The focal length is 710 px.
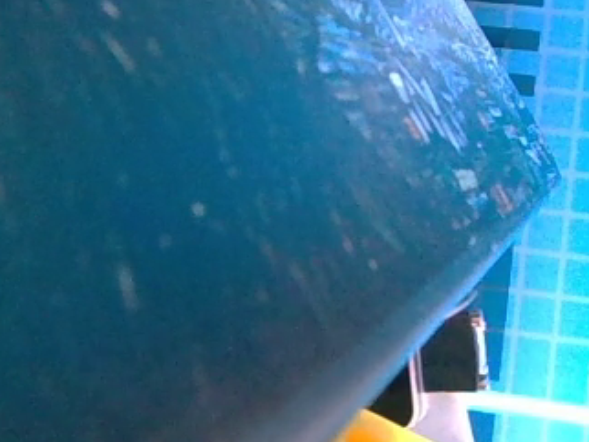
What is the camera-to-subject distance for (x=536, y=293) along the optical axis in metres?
0.662

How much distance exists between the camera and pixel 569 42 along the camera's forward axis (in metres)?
0.669

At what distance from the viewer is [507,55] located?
2.208 ft

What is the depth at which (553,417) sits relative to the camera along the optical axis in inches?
25.87

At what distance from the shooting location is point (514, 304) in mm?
663

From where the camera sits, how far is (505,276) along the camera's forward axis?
665mm

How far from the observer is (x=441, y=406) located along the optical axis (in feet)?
0.704

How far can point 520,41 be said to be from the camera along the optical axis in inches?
26.48

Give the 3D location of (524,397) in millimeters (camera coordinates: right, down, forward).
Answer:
(206, 158, 659)

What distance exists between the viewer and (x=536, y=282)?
2.174 ft
